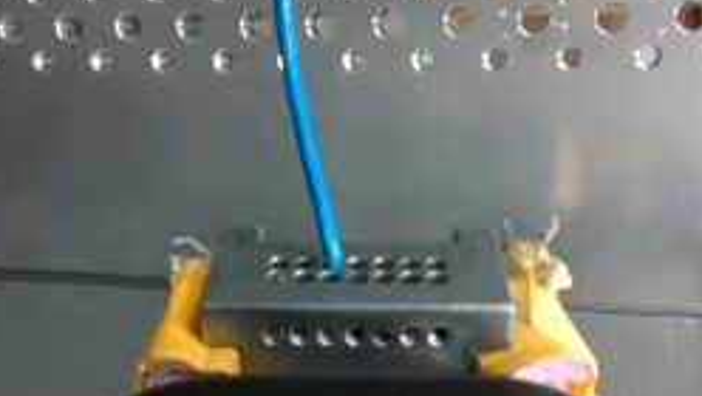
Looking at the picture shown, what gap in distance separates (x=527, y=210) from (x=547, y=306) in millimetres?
135

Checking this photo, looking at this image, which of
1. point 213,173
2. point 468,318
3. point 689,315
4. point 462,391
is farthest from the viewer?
point 213,173

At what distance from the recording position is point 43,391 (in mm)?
318

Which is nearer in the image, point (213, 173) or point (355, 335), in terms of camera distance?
point (355, 335)

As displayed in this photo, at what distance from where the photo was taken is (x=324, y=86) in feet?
0.893

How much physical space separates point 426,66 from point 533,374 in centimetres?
16.1

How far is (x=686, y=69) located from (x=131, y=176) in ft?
0.591

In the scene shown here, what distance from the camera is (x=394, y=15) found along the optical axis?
0.263m

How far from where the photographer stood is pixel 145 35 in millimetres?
285

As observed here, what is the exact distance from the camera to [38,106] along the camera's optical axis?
29.9 centimetres

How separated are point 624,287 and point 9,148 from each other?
0.701ft

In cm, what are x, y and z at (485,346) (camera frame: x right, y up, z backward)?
(1.9, -2.1, -11.9)

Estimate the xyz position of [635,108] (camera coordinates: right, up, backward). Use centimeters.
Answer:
(8.2, 2.6, -24.9)

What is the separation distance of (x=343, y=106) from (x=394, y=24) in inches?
1.17

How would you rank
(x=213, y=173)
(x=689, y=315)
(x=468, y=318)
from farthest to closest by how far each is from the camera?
(x=213, y=173), (x=689, y=315), (x=468, y=318)

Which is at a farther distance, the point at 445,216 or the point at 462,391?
the point at 445,216

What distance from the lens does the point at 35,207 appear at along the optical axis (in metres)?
0.307

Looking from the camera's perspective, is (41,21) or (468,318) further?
(41,21)

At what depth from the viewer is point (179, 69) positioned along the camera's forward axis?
0.284m

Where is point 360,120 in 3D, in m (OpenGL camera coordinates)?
(0.003, 0.025, -0.271)

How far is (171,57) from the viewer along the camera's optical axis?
28.4 cm

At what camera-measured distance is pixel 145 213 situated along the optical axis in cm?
29.6
